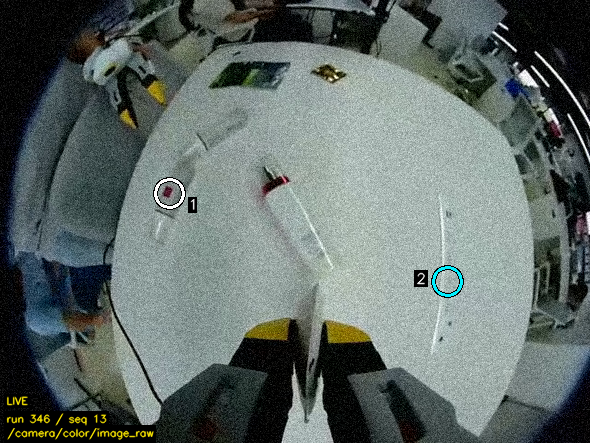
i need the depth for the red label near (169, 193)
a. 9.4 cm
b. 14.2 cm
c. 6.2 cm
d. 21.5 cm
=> d
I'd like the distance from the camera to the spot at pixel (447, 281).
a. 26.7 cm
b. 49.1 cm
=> a
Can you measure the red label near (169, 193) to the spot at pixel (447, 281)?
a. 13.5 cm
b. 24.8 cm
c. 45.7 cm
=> c
